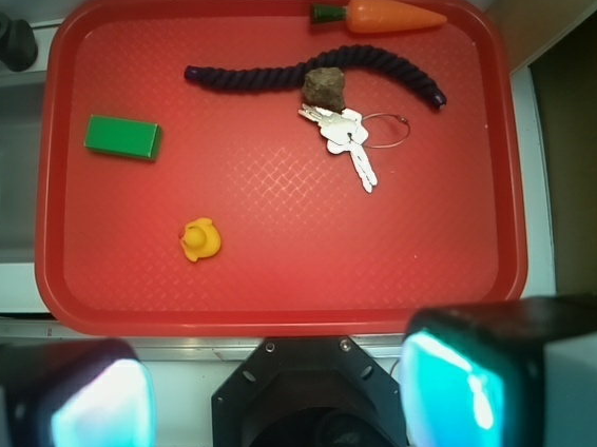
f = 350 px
Q: If the photo were rotated 180 degrees, would the green block near (123,138) be to the right or left of the orange carrot?
A: right
Q: Tallying items from right to left across the image, does the orange carrot get tallied before the yellow duck?
A: yes
Q: Which of the green block near (123,138) or the orange carrot sits with a smaller gap to the image's upper border?
A: the orange carrot
